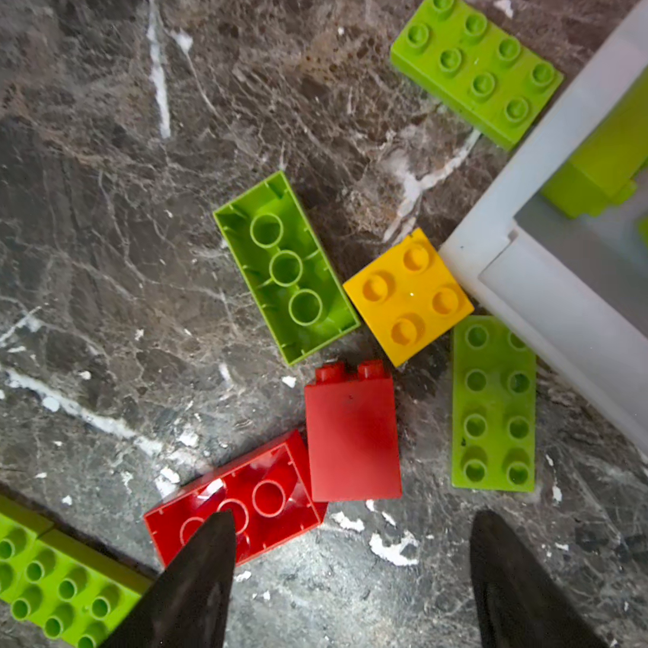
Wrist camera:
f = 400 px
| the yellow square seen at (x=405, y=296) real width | 3.1 centimeters |
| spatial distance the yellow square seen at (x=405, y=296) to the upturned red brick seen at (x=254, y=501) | 9.3 centimeters |
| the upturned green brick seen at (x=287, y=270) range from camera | 15.7 centimeters |
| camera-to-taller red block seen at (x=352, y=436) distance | 14.0 centimeters |
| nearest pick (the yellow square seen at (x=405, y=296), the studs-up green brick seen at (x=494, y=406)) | the yellow square |
